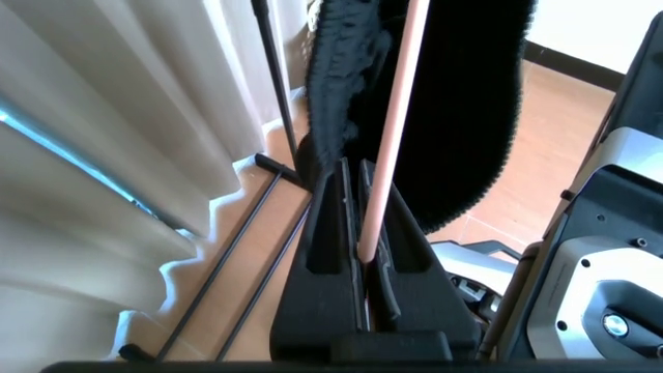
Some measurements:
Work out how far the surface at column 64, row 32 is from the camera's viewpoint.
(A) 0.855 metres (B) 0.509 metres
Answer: B
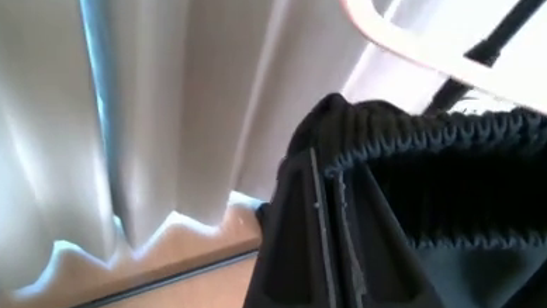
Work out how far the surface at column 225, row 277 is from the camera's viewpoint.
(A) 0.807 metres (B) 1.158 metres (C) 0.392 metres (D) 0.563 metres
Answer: B
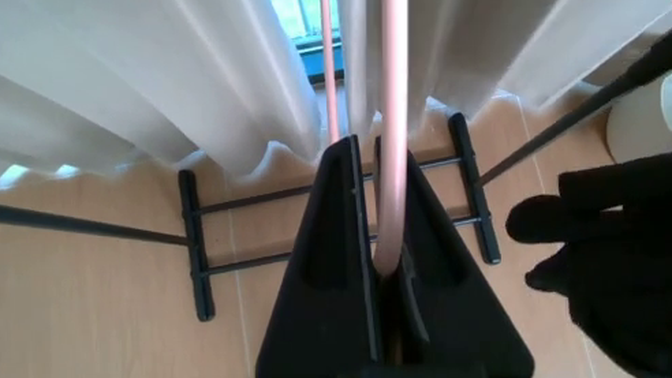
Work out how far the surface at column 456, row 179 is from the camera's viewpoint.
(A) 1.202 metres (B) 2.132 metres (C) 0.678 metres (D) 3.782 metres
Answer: A
